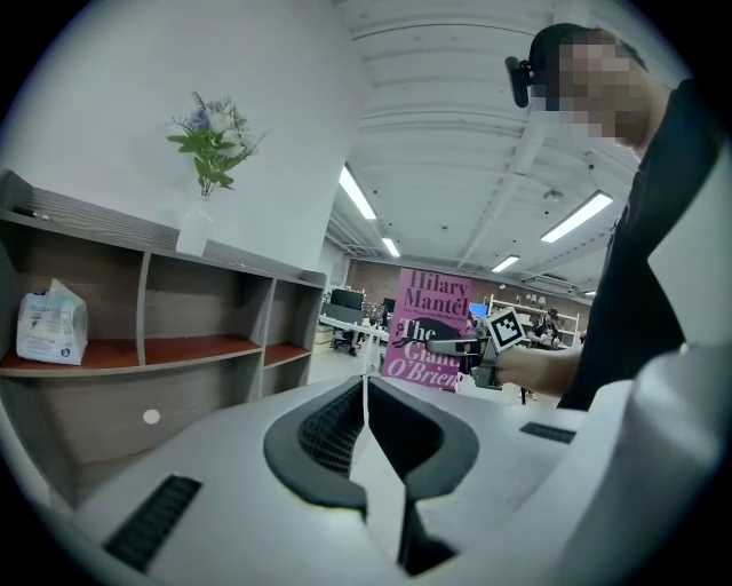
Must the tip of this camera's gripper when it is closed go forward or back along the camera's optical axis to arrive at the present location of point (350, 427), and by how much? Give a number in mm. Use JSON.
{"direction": "back", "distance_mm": 21}

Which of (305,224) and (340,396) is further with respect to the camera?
(305,224)

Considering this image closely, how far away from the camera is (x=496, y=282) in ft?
12.951

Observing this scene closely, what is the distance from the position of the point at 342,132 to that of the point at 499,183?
1.894 meters

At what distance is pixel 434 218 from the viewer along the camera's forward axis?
2751 millimetres

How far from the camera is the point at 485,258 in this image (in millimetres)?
3690

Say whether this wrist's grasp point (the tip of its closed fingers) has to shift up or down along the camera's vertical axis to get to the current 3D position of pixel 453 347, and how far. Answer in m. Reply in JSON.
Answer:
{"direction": "down", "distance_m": 0.054}

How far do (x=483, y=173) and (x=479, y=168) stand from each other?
0.341 metres

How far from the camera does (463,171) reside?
1545 mm

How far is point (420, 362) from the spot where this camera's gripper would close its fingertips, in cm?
27.3

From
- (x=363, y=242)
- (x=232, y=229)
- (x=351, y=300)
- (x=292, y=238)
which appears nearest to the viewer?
(x=232, y=229)

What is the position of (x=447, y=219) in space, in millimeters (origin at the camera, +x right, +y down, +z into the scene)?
(1386, -1260, 2663)

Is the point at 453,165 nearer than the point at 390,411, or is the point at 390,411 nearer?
the point at 390,411

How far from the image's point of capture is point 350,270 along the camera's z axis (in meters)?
4.906

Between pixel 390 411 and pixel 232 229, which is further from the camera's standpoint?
pixel 232 229

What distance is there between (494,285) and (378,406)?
202.31 inches

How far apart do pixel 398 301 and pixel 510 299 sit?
5.064 m

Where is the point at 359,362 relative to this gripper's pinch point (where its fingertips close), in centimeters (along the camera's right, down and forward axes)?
(-14.9, 138.9, 332.8)

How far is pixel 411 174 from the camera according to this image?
1855mm

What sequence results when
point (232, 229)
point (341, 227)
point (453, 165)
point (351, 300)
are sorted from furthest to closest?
point (341, 227)
point (351, 300)
point (453, 165)
point (232, 229)

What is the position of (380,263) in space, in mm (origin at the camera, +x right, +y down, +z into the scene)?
(381, -806, 4725)

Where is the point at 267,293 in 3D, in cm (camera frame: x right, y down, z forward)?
(-27.4, 0.2, 43.8)

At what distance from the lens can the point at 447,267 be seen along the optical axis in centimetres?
432.8

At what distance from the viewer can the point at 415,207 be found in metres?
2.600

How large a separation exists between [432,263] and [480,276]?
1329 mm

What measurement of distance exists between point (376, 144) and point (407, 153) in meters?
0.346

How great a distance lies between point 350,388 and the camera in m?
0.092
